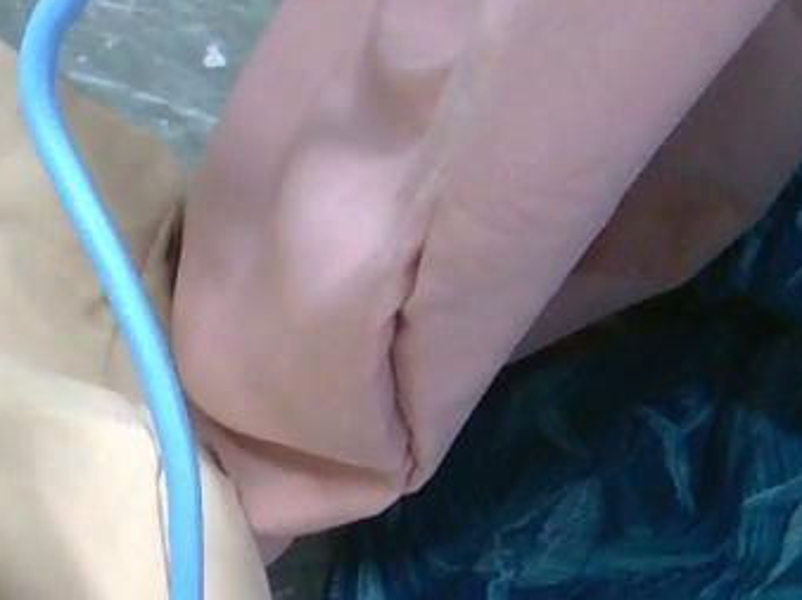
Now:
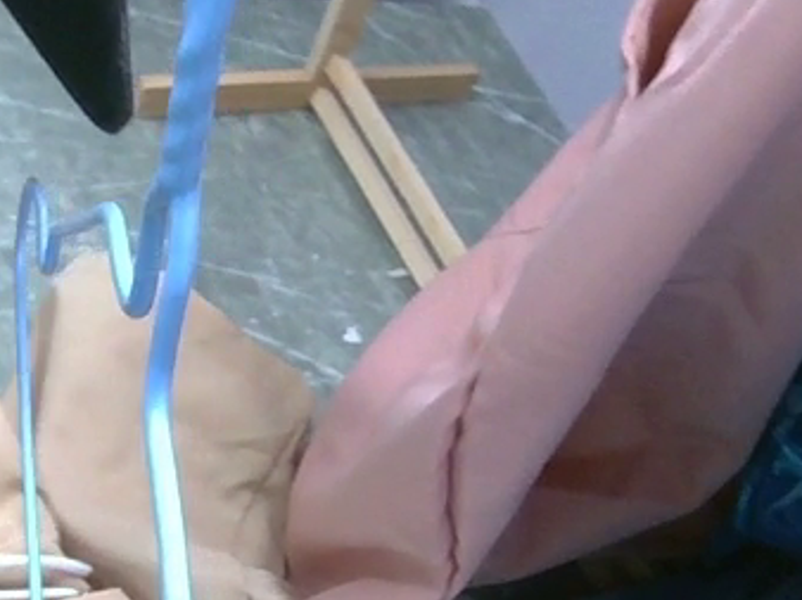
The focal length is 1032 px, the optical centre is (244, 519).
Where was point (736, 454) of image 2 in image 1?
[745, 205]
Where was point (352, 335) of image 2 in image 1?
[215, 57]
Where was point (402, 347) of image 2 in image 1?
[274, 80]
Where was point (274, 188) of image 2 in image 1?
out of view
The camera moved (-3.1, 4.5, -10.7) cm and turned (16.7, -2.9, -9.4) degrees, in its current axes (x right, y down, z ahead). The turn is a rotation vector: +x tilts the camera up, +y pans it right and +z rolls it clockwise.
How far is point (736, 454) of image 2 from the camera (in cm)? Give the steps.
Same point in image 1: (745, 205)
Lens distortion: small
Without the rotation = (745, 205) rotated by (-16.7, 2.9, 9.4) degrees = (813, 598)
Disparity in y = 598 - 454 = 144 px
Pixels from centre = 598 - 519 = 79 px
Depth = (focal length * move down - pixels from centre * move ahead) / disparity = (1032 * 4.5 - 79 * (-10.7)) / 144 = (4644 - (-845.3)) / 144 = 5489.3 / 144 = 38.1 cm
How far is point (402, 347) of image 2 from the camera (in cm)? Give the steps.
Same point in image 1: (274, 80)
Lens distortion: small
Without the rotation = (274, 80) rotated by (-16.7, 2.9, 9.4) degrees = (365, 416)
Disparity in y = 416 - 347 = 69 px
Pixels from centre = 416 - 519 = -103 px
Depth = (focal length * move down - pixels from centre * move ahead) / disparity = (1032 * 4.5 - (-103) * (-10.7)) / 69 = (4644 - 1102.1) / 69 = 3541.9 / 69 = 51.3 cm
